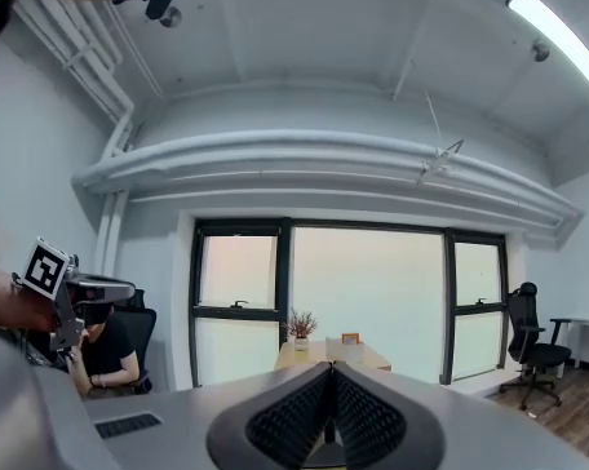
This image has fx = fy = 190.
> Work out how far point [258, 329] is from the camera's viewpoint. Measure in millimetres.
1651
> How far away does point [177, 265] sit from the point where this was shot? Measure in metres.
1.629
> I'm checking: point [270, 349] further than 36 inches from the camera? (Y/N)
Y.
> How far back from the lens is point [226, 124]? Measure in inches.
71.3
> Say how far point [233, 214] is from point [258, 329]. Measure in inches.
42.2
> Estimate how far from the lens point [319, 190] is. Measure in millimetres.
1603
